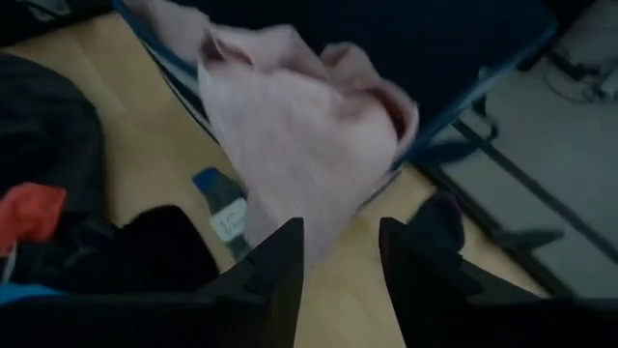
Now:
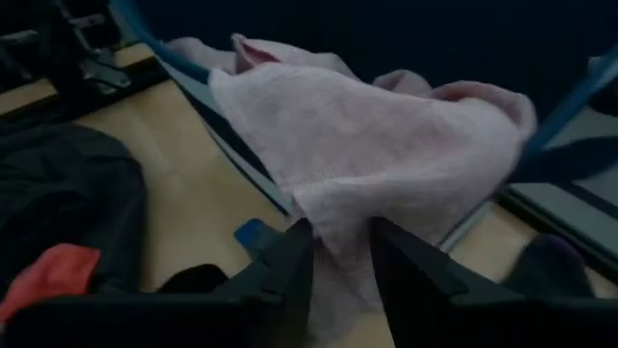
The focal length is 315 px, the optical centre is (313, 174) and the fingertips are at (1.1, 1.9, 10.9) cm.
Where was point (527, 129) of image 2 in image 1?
[406, 142]
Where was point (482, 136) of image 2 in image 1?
[370, 154]
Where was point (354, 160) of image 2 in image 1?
[294, 167]
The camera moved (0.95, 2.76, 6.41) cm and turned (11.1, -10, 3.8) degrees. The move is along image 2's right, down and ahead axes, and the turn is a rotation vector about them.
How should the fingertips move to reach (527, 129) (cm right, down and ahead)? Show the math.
Match in image 1: (406, 142)
Lens distortion: small
With the camera's turn undone = (406, 142) rotated by (-11.1, 10, -3.8) degrees = (469, 195)
Parallax in y = 195 - 129 = 66 px
Pixels from centre = 195 - 174 = 21 px
Depth = (focal length * move down - pixels from centre * move ahead) / parallax = (315 * 2.76 - 21 * 6.41) / 66 = (869.4 - 134.61) / 66 = 734.79 / 66 = 11.1 cm
Right of the camera: about 7.7 cm
Down from the camera: about -1.6 cm
From the fingertips = (right, down, depth) - fingertips = (7.7, -1.6, 11.1) - (1.1, 1.9, 10.9) = (6.6, -3.5, 0.2) cm
Would the fingertips close on that exact spot? no
